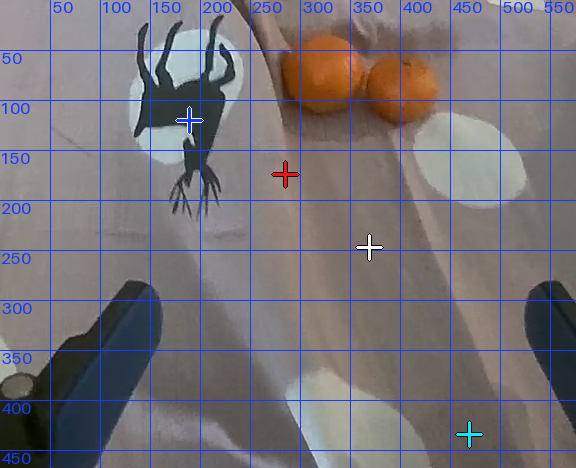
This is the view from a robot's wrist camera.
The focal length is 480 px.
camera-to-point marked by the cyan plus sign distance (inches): 6
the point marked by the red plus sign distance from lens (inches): 8
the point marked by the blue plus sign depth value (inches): 9
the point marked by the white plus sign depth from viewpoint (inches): 9
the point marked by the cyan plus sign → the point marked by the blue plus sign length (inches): 7
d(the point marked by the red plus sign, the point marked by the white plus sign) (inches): 2
